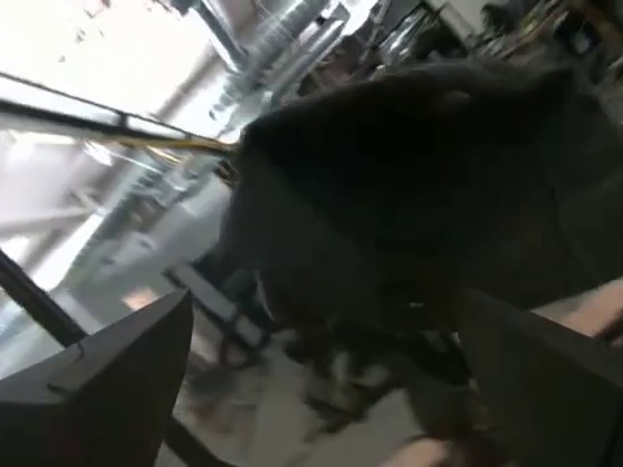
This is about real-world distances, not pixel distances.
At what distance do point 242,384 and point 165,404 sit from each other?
5568mm

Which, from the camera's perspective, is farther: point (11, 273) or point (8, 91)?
point (8, 91)

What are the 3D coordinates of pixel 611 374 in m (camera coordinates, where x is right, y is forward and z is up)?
(0.046, 0.066, -0.022)

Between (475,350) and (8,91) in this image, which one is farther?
(8,91)

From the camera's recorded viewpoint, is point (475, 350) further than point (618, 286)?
No

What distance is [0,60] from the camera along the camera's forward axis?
7.622ft

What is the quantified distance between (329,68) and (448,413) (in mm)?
4936

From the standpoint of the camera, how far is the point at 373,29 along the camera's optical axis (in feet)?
16.516

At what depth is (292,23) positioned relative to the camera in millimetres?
4630

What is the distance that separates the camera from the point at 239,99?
4.794 m

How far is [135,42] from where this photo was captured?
3.060 meters

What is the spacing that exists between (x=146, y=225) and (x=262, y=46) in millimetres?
2508

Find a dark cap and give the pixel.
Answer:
[435, 206]

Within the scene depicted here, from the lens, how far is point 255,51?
15.097 ft

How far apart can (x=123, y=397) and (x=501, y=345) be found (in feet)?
0.244

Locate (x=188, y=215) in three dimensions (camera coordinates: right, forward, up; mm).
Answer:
(-1575, 5311, 224)

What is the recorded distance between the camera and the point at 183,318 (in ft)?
0.310

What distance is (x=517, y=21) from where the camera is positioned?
464.9cm
